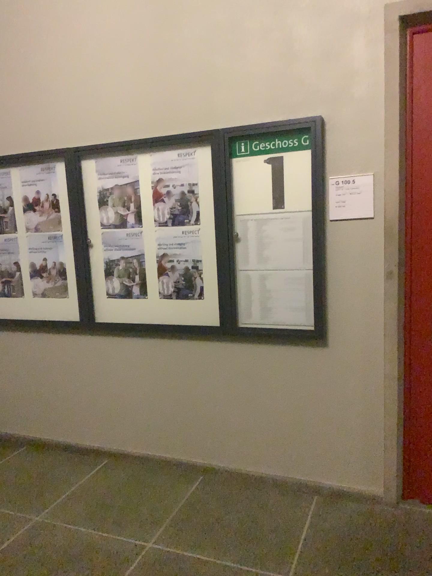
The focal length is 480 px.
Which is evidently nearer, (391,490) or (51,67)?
(391,490)

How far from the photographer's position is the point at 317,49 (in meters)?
2.35

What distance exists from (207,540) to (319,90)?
225cm

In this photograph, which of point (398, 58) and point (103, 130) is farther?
point (103, 130)

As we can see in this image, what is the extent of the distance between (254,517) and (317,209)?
159 centimetres

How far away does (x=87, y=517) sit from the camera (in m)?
2.48

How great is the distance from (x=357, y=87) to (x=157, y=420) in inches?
87.0

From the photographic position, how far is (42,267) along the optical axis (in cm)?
318

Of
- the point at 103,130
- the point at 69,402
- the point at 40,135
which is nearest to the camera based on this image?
the point at 103,130

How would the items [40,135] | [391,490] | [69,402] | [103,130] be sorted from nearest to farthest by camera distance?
[391,490] < [103,130] < [40,135] < [69,402]

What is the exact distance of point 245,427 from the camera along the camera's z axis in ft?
9.12

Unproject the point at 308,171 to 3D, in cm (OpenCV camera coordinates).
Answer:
(48, -57, 244)

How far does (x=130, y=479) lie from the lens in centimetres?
283

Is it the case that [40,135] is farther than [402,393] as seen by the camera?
Yes

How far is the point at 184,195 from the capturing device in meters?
2.73

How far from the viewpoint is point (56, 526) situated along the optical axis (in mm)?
2416

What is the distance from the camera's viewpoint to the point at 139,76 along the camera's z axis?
2727 mm

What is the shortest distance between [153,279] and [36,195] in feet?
3.29

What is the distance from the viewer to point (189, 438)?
2936mm

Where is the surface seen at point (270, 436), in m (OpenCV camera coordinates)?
(0.31, 0.88, 2.72)

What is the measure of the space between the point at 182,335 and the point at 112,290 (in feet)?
1.76

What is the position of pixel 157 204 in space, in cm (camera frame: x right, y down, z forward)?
(-34, -45, 280)

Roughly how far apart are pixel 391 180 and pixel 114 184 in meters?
1.57
